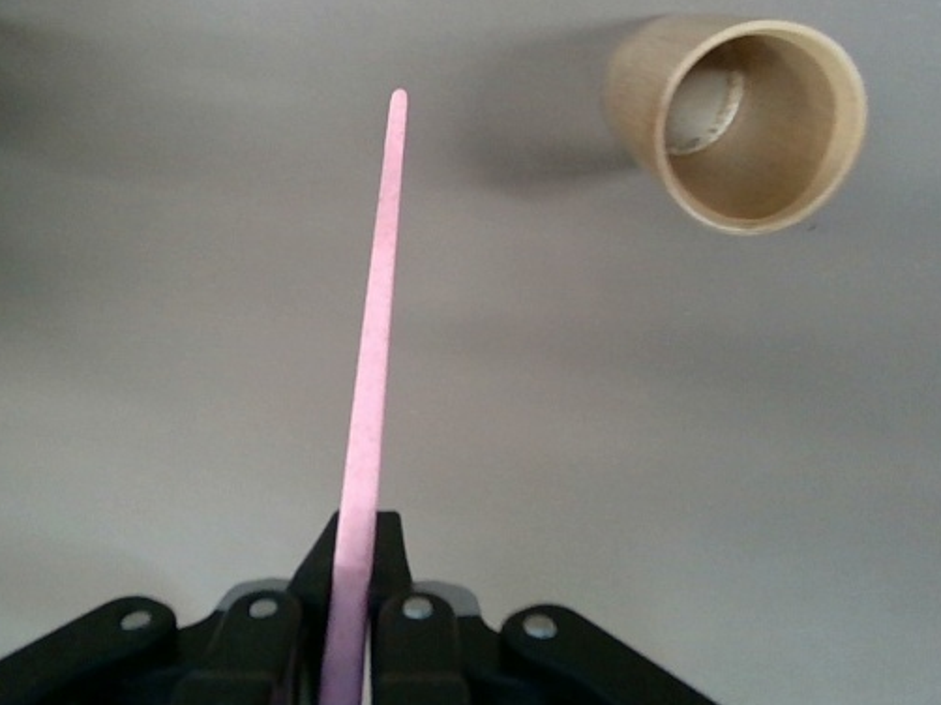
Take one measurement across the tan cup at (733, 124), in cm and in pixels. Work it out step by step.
Actual size ≈ 8.2 cm
Opposite edges: (726, 231), (741, 19)
Size in pixels = √((741 - 726)² + (231 - 19)²) = 213 px
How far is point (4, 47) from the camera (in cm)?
41.4
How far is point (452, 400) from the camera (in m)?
0.483
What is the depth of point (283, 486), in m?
0.520
